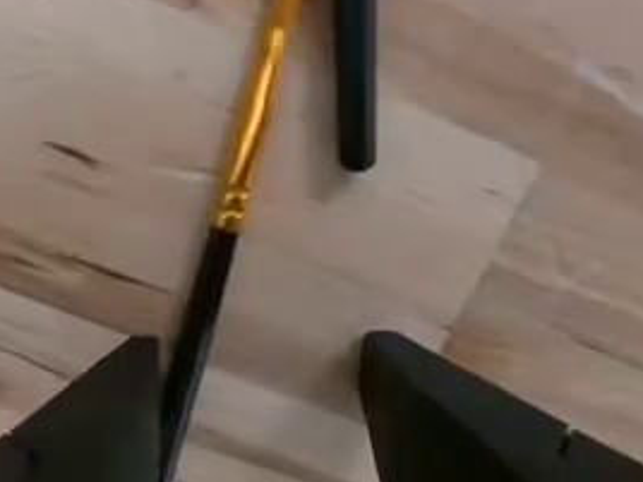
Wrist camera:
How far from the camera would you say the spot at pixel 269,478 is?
The spot at pixel 269,478 sits about 11.1 centimeters away.
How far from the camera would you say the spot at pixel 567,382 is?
The spot at pixel 567,382 sits about 11.2 centimeters away.
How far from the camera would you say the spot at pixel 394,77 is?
The spot at pixel 394,77 sits about 9.5 centimeters away.
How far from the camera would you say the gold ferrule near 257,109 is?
The gold ferrule near 257,109 sits about 9.3 centimeters away.
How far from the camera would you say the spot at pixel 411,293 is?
The spot at pixel 411,293 sits about 10.5 centimeters away.
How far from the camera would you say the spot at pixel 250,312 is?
The spot at pixel 250,312 sits about 10.2 centimeters away.
